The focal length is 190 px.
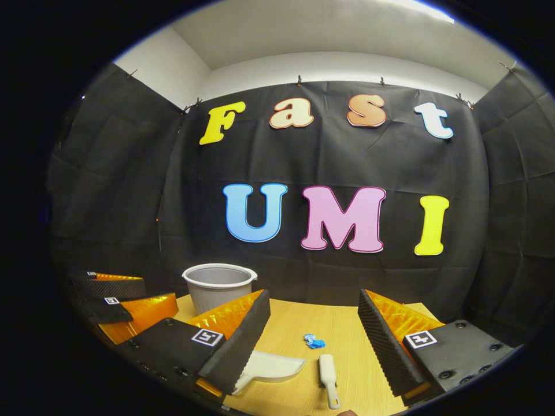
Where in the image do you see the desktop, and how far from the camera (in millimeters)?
(341,329), 489 millimeters

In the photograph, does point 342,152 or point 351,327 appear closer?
point 351,327

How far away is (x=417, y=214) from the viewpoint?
604 millimetres

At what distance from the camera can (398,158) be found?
0.66m

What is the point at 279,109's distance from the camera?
0.91 metres

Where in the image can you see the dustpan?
[269,366]

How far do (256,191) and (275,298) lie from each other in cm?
57.6

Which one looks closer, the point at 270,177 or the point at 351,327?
the point at 351,327

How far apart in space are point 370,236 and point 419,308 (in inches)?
18.22

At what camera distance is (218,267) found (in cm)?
59.2

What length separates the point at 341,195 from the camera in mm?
726

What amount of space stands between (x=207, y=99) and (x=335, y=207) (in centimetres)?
133.1

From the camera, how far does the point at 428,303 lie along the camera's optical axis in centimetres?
52.6

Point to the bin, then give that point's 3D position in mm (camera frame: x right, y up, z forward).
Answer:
[218, 286], at (-153, -212, 401)

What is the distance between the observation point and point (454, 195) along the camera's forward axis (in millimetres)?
545

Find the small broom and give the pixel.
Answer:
(329, 373)

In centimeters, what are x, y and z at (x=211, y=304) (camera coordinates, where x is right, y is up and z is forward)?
(-19.0, -28.1, 40.7)

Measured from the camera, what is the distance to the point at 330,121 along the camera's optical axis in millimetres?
803

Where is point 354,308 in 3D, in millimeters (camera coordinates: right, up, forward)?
(314, -504, 641)

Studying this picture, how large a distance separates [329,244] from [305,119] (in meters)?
0.71

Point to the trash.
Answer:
(314, 341)

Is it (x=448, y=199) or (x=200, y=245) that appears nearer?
(x=448, y=199)
